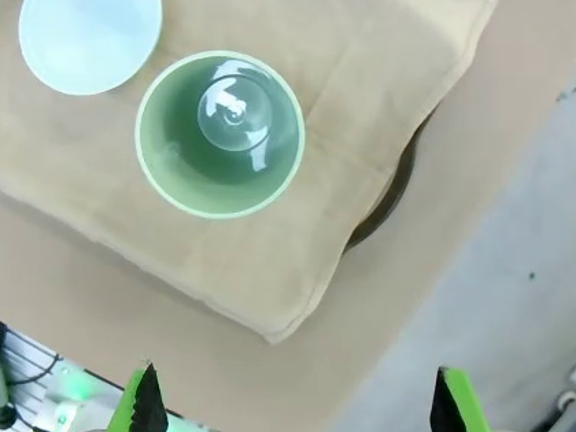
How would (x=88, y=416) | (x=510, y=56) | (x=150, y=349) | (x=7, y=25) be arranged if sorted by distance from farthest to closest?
1. (x=88, y=416)
2. (x=150, y=349)
3. (x=510, y=56)
4. (x=7, y=25)

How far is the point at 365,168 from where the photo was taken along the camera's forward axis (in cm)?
41.9

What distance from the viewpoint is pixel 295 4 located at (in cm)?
38.2

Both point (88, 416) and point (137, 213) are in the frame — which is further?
point (88, 416)

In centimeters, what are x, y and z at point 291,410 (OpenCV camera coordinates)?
(0.3, 20.4, 49.5)

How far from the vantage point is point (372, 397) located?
115.5 centimetres

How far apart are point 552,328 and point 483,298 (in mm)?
239

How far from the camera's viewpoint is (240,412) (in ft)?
1.617

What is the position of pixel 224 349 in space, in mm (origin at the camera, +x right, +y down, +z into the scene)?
(-63, 129, 471)

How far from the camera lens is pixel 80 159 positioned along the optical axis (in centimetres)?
40.2

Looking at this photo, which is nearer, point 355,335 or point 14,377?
point 355,335

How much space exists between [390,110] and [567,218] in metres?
0.863

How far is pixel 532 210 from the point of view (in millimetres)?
1036

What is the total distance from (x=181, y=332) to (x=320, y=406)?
0.165 meters

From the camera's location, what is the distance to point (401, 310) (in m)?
0.467

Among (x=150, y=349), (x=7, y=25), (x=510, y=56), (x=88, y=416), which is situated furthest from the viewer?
(x=88, y=416)

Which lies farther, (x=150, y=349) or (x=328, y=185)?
(x=150, y=349)

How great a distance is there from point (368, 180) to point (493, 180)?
12.2 centimetres

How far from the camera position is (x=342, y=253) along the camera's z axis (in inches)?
17.11

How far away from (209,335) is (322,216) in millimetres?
161

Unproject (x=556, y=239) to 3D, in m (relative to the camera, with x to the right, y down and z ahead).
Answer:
(0.631, 0.046, 1.057)

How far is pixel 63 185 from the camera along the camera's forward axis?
0.401 meters

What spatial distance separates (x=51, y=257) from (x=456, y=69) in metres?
0.404
